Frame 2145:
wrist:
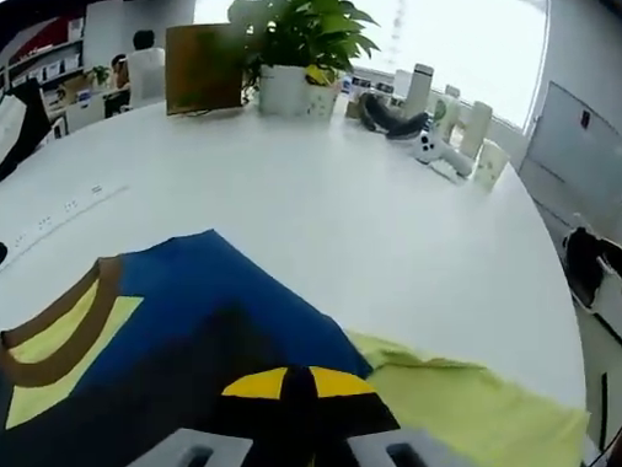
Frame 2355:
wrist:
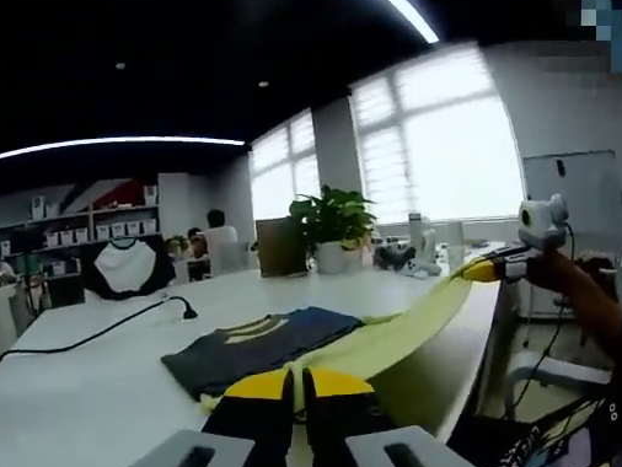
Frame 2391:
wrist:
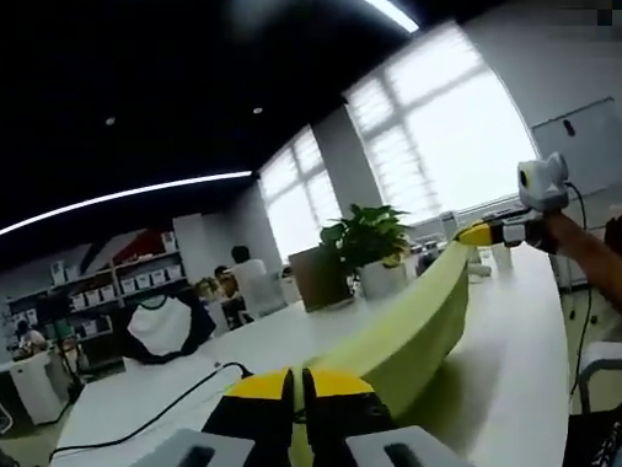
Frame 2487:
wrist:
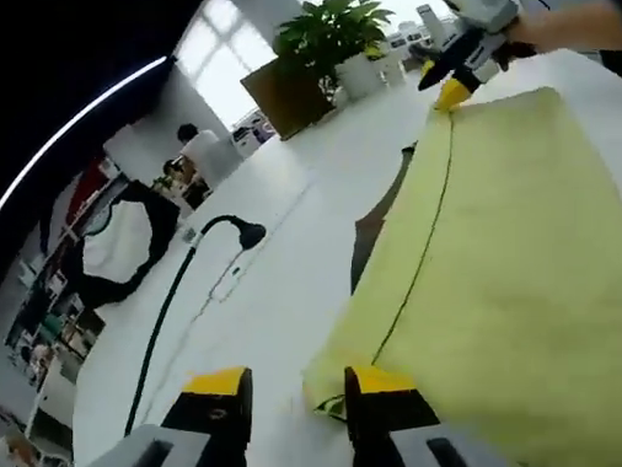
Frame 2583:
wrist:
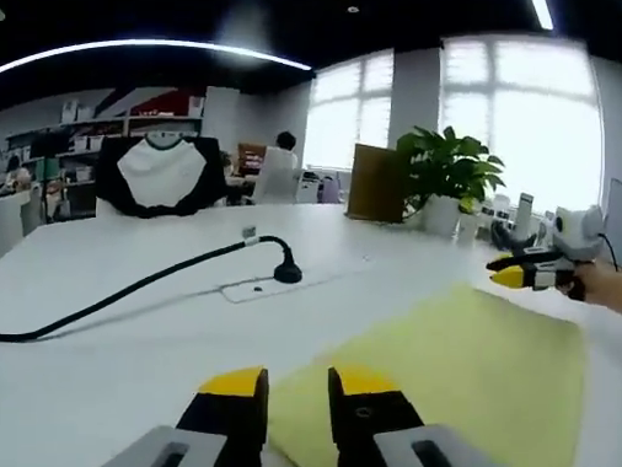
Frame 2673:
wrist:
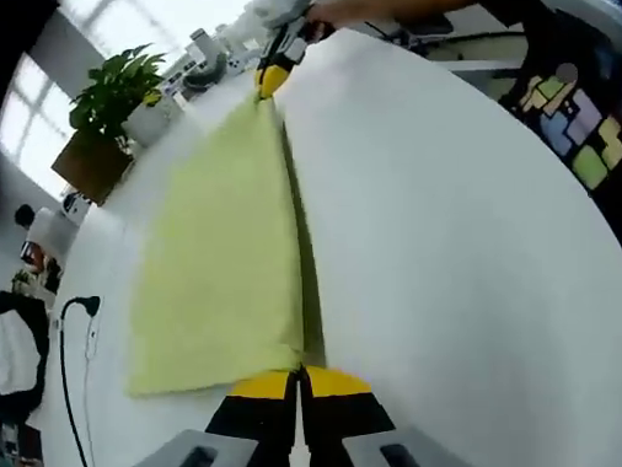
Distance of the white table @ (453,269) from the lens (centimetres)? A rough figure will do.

about 13cm

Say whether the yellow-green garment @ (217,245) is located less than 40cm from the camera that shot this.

yes

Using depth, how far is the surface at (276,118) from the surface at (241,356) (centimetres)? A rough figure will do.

about 29cm

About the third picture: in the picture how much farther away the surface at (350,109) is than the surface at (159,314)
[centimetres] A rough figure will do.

about 187cm

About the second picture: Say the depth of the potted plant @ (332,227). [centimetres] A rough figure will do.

about 105cm

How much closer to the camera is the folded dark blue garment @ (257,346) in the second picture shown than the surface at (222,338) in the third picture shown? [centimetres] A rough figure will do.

61cm

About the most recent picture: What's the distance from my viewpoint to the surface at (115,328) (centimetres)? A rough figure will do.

about 24cm

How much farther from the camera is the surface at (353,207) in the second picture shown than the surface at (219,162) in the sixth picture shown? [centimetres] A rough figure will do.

72cm

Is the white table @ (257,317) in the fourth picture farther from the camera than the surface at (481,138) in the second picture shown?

no

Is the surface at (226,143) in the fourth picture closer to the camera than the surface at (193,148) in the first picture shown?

no

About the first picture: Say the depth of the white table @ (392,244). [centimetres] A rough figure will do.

about 23cm

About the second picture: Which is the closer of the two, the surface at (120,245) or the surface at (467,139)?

the surface at (120,245)

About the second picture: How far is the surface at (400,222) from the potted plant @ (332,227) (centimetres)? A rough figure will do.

about 175cm

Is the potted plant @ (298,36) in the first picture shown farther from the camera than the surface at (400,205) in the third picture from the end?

yes

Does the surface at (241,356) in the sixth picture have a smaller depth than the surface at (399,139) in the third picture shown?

yes

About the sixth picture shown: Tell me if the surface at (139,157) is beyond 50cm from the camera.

yes

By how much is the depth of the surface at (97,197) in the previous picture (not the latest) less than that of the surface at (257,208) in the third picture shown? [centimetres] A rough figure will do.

426cm

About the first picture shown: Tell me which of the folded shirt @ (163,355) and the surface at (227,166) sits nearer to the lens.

the folded shirt @ (163,355)

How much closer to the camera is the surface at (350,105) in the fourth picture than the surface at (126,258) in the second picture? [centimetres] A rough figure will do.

29cm

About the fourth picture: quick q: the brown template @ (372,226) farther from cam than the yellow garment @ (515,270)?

yes

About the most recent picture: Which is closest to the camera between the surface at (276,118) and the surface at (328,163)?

the surface at (328,163)

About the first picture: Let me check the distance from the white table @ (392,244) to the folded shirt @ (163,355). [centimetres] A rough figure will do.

about 21cm

